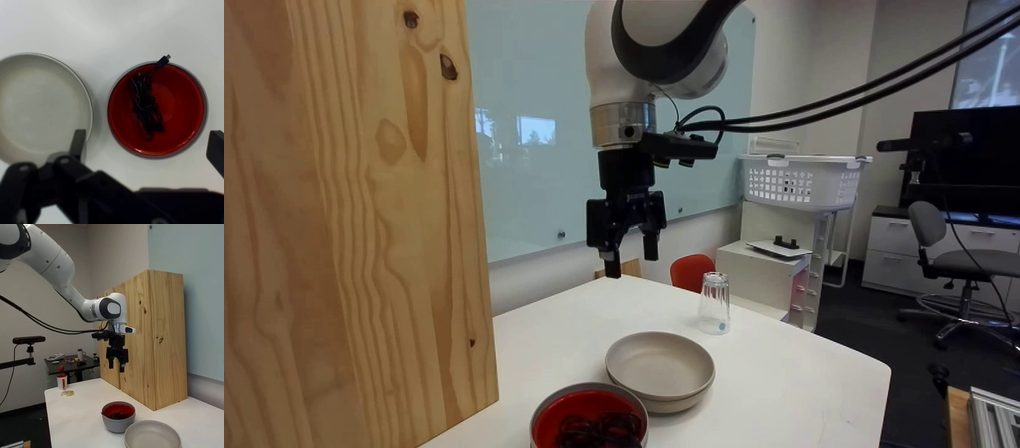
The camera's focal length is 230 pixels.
Depth-wise, of the beige-grey bowl at (x=32, y=102) and pixel (x=5, y=197), the nearer is pixel (x=5, y=197).
From the lens, the orange bowl at (x=179, y=105) is about 44 cm away.
From the lens, pixel (x=184, y=163) is about 50 cm away.
A string stretched from pixel (x=5, y=197) to the orange bowl at (x=179, y=105) would measure 39 cm.
A string stretched from pixel (x=23, y=156) to pixel (x=184, y=163) would measure 34 cm.
Looking through the camera, pixel (x=124, y=50) is about 44 cm away.
Measured from the camera, the farther of pixel (x=67, y=20) and pixel (x=162, y=164) is pixel (x=162, y=164).
The distance from the camera to pixel (x=23, y=156) is 45 cm.
